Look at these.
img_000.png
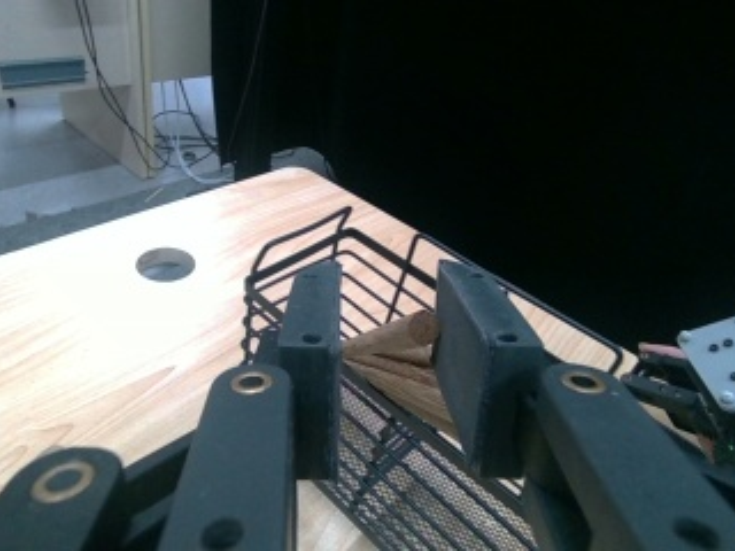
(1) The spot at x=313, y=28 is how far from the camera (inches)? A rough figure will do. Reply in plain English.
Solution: The distance from the camera to the spot at x=313, y=28 is 56 inches.
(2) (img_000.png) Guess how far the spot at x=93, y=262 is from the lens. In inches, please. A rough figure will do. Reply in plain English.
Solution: Looking through the camera, the spot at x=93, y=262 is about 16 inches away.
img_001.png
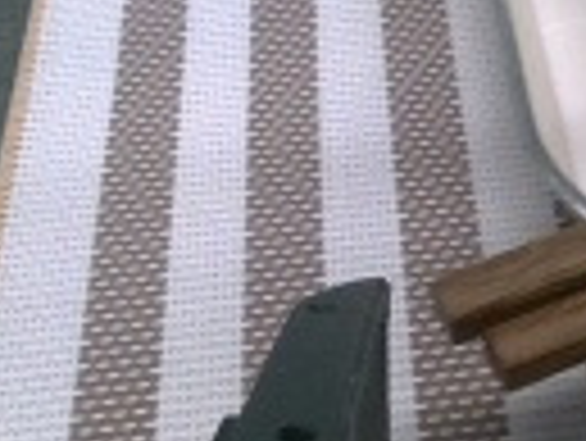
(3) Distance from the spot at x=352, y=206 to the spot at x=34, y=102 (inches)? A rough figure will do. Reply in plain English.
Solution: The real-world distance between the spot at x=34, y=102 and the spot at x=352, y=206 is approximately 2 inches.
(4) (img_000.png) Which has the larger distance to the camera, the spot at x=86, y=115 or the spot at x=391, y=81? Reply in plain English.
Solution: Of the pair the spot at x=86, y=115 and the spot at x=391, y=81, the one farther out is the spot at x=86, y=115.
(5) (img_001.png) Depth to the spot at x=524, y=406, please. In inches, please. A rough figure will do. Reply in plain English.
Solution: Judging by eye, the spot at x=524, y=406 is 5 inches from the camera.
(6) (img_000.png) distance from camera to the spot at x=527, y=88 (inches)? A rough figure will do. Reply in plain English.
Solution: The camera's distance to the spot at x=527, y=88 comes out to 45 inches.
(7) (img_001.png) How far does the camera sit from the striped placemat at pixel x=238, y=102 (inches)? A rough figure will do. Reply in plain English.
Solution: The striped placemat at pixel x=238, y=102 has a depth from the camera of 7 inches.
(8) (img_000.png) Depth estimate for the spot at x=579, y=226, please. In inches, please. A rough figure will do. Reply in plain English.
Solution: The range from the camera to the spot at x=579, y=226 is 47 inches.
